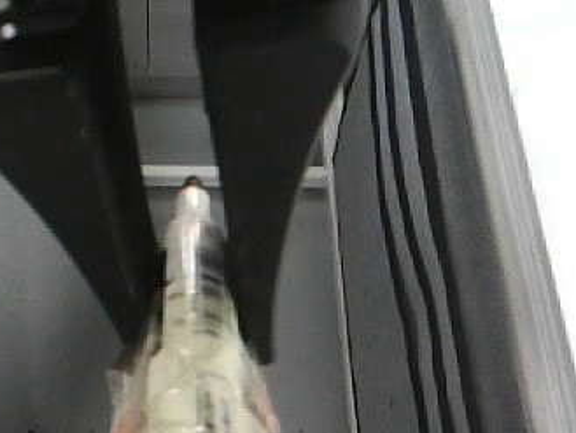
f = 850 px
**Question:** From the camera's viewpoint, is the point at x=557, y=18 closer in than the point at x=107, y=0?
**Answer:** no

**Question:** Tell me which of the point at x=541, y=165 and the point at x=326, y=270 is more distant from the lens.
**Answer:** The more distant is the point at x=326, y=270.

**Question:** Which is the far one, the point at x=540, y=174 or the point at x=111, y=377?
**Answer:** The point at x=540, y=174, it's more distant.

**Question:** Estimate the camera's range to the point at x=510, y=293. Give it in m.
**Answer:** 0.322 m.

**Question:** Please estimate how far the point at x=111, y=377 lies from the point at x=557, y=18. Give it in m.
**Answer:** Looks like 0.270 m.

